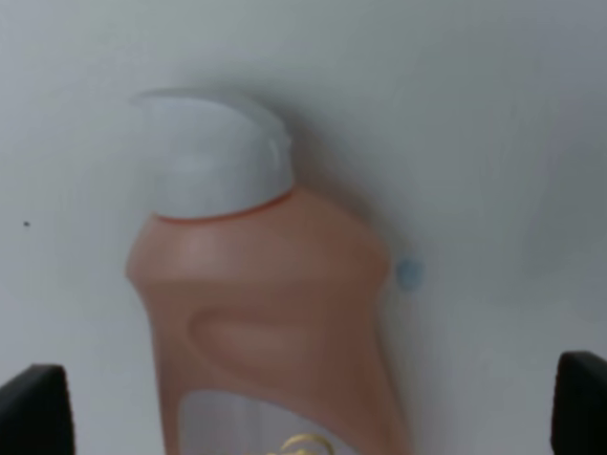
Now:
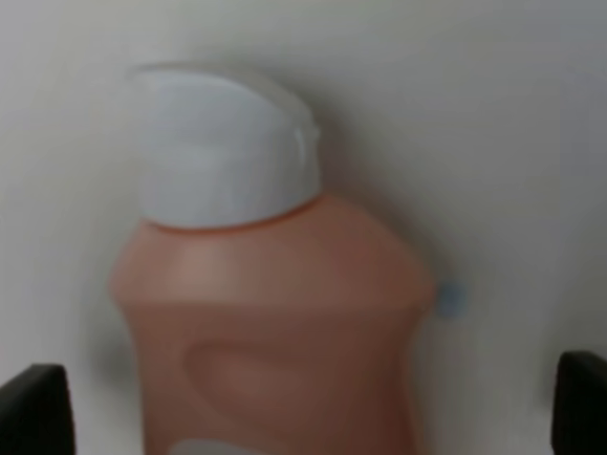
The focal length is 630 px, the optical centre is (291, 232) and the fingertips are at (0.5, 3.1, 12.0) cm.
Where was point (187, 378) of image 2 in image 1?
[192, 340]
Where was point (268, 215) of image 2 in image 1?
[251, 205]
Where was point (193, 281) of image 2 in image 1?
[194, 259]
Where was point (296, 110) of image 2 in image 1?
[270, 124]
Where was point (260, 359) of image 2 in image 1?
[251, 321]
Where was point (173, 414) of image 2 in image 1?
[182, 371]
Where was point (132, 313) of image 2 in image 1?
[146, 291]
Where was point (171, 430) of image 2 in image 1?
[182, 383]
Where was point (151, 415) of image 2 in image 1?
[165, 372]
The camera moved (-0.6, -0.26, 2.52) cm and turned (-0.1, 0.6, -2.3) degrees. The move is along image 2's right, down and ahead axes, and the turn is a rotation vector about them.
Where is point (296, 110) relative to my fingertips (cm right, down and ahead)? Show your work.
Match in image 1: (270, 124)
Lens distortion: small
With the camera's turn undone = (270, 124) rotated by (0.1, -0.6, 2.3) degrees = (268, 122)
Parallax in x = 268 - 296 = -28 px
Pixels from centre = 268 - 291 = -23 px
Depth = (focal length * move right - pixels from centre * move ahead) / parallax = (630 * (-0.6) - (-23) * 2.52) / (-28) = (-378 - (-57.96)) / (-28) = -320.04 / (-28) = 11.4 cm
Right of the camera = (x - centre x) * depth / focal length = (296 - 291) * 11.4 / 630 = 0.1 cm
Down from the camera = (y - centre y) * depth / focal length = (110 - 232) * 11.4 / 630 = -2.2 cm
From the fingertips = (right, down, depth) - fingertips = (0.1, -2.2, 11.4) - (0.5, 3.1, 12.0) = (-0.4, -5.3, -0.6) cm
If I closed now, would that point be between the fingertips? no
